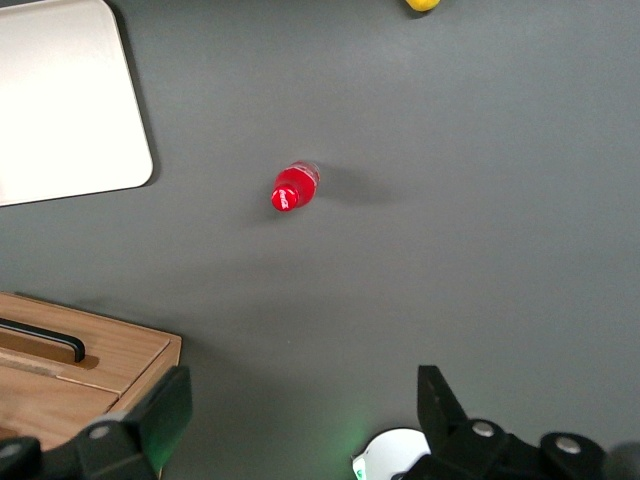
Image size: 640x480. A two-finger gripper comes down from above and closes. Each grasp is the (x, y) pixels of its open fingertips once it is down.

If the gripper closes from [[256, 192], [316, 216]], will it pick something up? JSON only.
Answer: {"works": true}

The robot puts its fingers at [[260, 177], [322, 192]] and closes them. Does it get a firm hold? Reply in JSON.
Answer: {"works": true}

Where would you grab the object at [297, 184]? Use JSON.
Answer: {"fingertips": [[272, 176], [310, 207]]}

